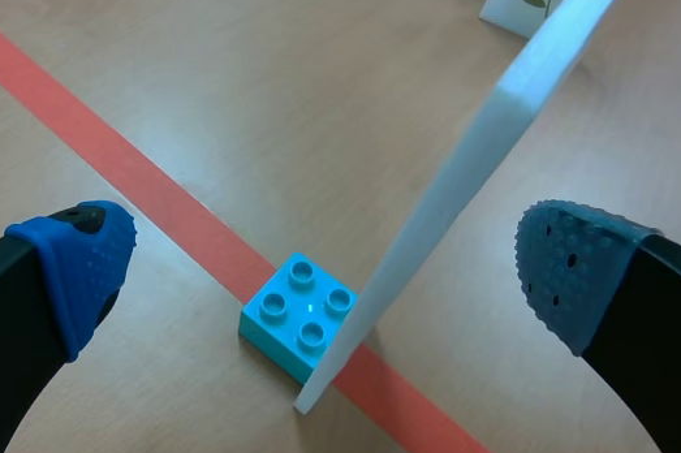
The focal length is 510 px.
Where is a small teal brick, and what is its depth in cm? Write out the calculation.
Pixel: (291, 320)
Endpoints: (266, 354), (330, 275)
Apparent span = sqrt((330 - 266)^2 + (354 - 275)^2) = 102 px
Actual span: about 3.5 cm
Depth = focal length * actual span / apparent span = 510 * 3.5 / 102 = 17.5 cm
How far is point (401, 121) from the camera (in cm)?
25.1
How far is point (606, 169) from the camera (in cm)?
25.7
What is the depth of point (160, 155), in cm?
21.7
